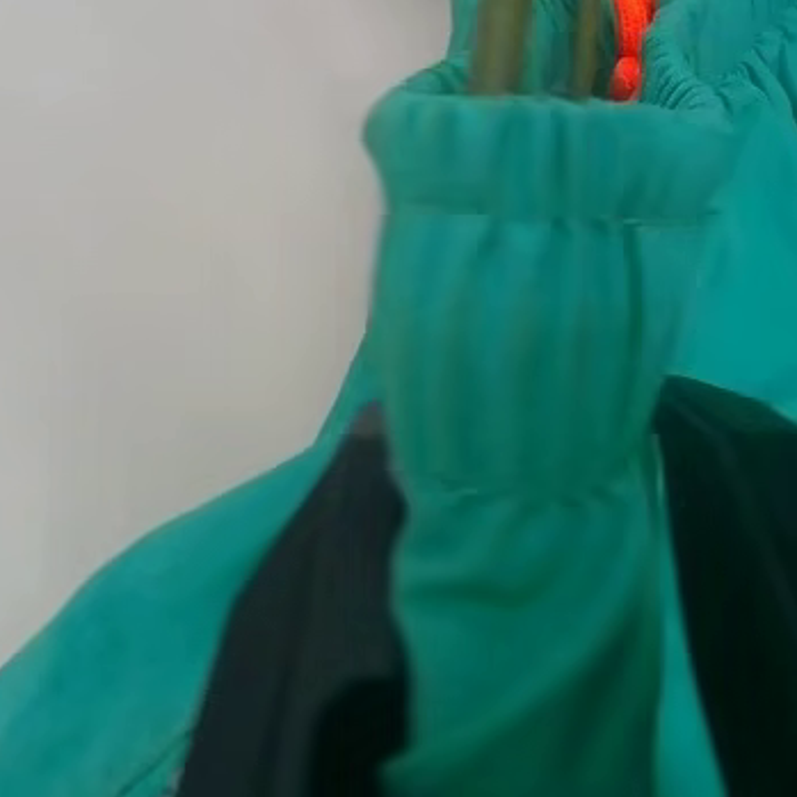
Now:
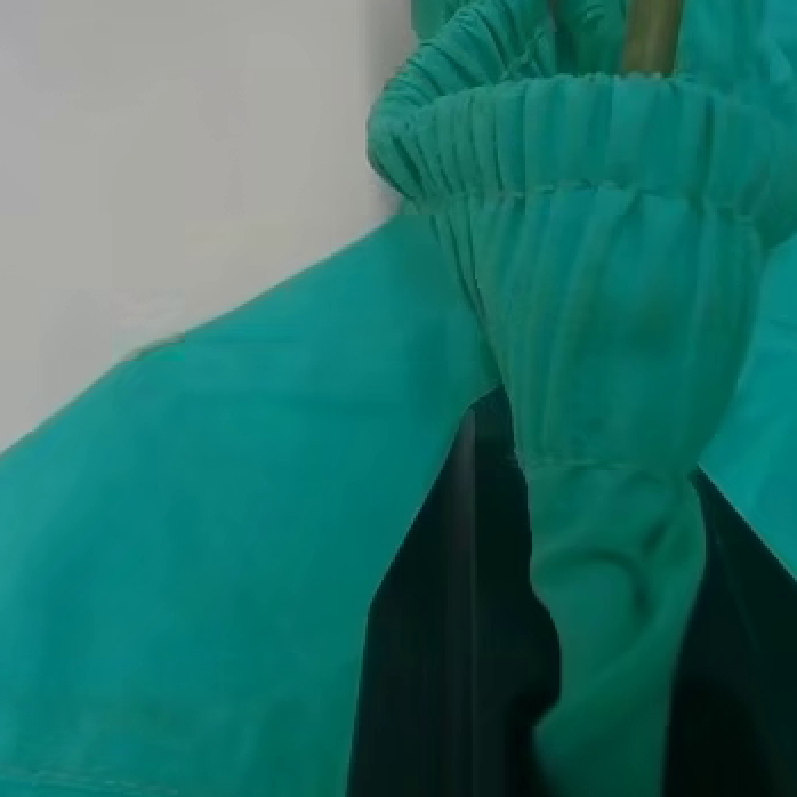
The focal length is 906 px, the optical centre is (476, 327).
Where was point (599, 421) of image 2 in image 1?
moved
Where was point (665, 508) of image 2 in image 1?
on the gripper
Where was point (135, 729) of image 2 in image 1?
out of view
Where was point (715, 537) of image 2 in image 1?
on the gripper
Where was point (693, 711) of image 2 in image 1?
on the gripper
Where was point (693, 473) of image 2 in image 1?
on the gripper
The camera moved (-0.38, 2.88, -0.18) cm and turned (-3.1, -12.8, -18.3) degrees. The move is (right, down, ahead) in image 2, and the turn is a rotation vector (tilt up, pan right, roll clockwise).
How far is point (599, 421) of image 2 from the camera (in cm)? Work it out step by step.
In image 1: it moved, so can't triangulate
Estimated depth ≈ 6.1 cm
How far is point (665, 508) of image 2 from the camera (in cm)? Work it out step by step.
In image 1: it moves with the camera, so can't triangulate
Estimated depth ≈ 6.1 cm
